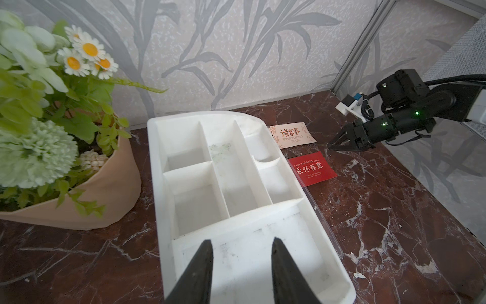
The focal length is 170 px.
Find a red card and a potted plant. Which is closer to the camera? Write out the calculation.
Red card: pixel (311, 167), depth ≈ 53.4 cm
Potted plant: pixel (48, 179), depth ≈ 17.0 cm
Comparison: 17.0 < 53.4
Closer to the camera: potted plant
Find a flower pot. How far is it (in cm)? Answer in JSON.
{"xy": [114, 187], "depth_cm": 28.6}
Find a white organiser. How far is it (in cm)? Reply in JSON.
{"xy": [230, 196], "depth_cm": 22.7}
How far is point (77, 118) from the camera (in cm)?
21.4
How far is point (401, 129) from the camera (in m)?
0.387
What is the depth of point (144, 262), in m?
0.342
